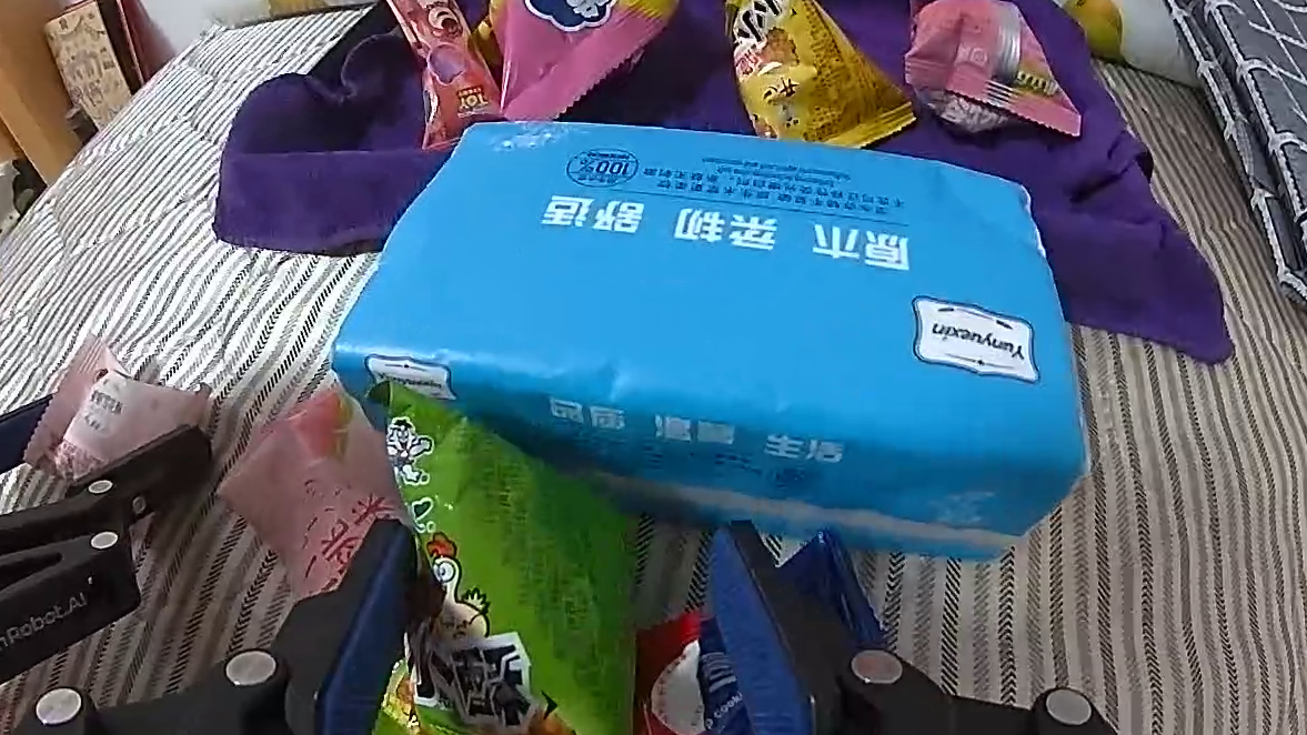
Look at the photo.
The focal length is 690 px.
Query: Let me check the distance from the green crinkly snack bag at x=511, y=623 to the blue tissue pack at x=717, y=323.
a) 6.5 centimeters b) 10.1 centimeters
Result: a) 6.5 centimeters
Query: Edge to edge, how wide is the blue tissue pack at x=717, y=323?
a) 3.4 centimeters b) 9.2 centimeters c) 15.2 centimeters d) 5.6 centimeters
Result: b) 9.2 centimeters
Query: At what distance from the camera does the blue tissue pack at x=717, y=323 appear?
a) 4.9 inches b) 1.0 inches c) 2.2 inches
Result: a) 4.9 inches
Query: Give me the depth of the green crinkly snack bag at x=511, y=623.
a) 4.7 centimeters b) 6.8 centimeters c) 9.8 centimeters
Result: c) 9.8 centimeters
